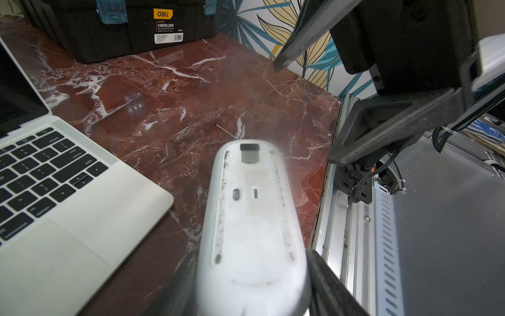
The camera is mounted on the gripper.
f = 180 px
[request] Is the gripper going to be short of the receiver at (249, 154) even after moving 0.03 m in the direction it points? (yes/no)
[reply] Yes.
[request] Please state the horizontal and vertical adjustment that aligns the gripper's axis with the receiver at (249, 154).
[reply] 0.002 m to the left, 0.031 m up.
